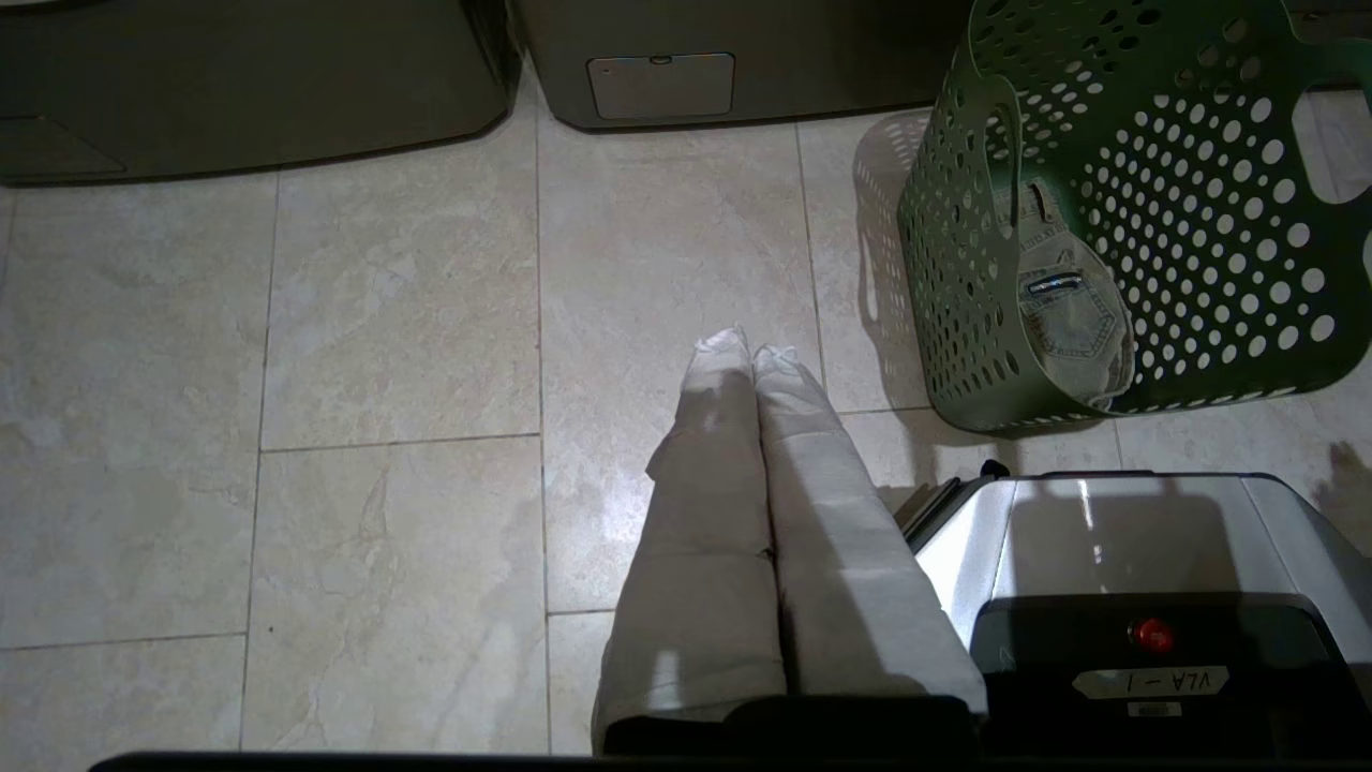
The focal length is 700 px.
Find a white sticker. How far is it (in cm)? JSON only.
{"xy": [1145, 682], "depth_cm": 51.9}
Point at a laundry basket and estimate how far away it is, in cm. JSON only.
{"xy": [1117, 100], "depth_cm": 72.0}
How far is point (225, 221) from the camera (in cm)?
86.5
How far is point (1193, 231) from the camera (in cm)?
65.7
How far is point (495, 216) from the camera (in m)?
0.856
